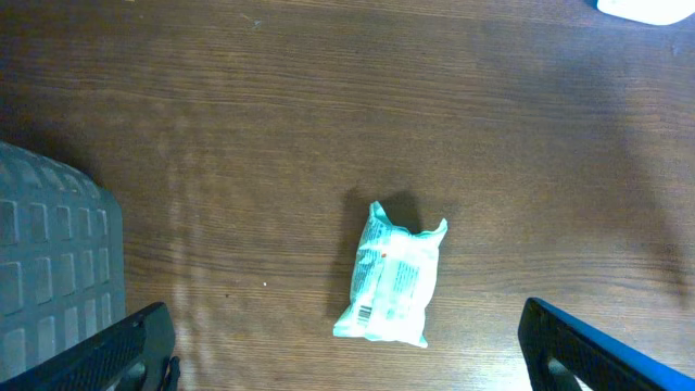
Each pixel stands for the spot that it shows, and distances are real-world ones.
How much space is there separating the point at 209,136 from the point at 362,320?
226 mm

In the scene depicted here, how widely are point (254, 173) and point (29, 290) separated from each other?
0.186 metres

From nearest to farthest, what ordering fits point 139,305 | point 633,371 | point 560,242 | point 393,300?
point 633,371
point 393,300
point 139,305
point 560,242

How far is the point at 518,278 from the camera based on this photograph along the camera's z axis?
1.132 feet

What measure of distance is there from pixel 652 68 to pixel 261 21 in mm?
408

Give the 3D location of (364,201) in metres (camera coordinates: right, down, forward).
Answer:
(0.015, 0.005, 0.344)

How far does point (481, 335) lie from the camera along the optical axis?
34.0cm

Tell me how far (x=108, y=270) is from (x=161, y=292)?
52 millimetres

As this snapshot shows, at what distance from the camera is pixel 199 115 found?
34.3 centimetres

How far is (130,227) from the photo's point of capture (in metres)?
0.332

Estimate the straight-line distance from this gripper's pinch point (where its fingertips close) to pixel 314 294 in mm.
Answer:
250

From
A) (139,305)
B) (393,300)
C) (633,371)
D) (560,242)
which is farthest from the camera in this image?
(560,242)

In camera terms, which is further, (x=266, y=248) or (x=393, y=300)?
(x=266, y=248)

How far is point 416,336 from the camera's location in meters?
0.309

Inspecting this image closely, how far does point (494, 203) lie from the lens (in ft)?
1.146

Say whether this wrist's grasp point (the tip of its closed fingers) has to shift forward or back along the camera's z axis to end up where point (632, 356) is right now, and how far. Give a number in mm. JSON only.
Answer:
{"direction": "back", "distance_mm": 30}

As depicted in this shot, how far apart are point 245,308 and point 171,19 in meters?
0.295

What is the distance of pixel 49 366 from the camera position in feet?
0.210

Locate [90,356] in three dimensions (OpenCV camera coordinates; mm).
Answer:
(-51, 32, 68)

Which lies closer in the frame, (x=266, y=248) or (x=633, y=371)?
(x=633, y=371)

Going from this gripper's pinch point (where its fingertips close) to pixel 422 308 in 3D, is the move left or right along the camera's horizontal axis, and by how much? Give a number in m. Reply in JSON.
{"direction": "right", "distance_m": 0.066}

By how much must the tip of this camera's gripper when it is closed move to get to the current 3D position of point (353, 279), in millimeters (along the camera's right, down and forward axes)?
(5, 42, 225)

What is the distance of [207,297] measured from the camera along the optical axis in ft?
1.087

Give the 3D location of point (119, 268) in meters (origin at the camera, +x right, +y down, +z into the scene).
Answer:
(-0.209, 0.066, 0.320)

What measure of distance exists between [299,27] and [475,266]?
29.5 cm

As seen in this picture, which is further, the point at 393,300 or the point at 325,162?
the point at 325,162

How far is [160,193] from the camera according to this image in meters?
0.336
